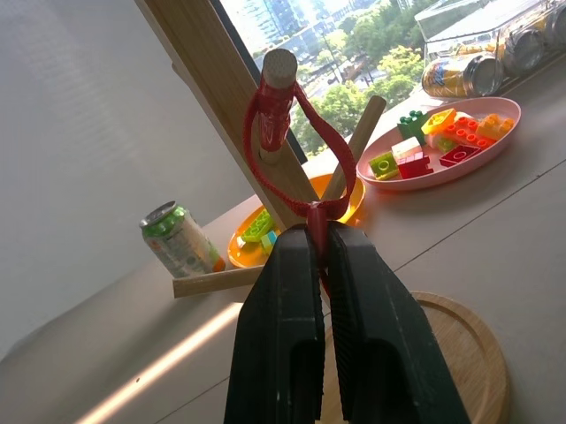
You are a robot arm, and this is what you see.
Could you figure out which of the point at (189, 253) and the point at (355, 238) is farther away?
the point at (189, 253)

Length of the straight line joining the point at (189, 253) and the point at (151, 167)?
16.5 inches

Need to know the nearer one: the point at (520, 104) or the point at (151, 167).
the point at (520, 104)

What's the distance to the point at (461, 241) from the camera position?
12.0 inches

Report the point-to-point distance between the point at (520, 104) and the point at (522, 217).
10.0 inches

How far is the point at (518, 131) from the point at (355, 238)?
17.1 inches

Tell me which of the point at (522, 217) and the point at (518, 131) is more distant from the lens.
the point at (518, 131)

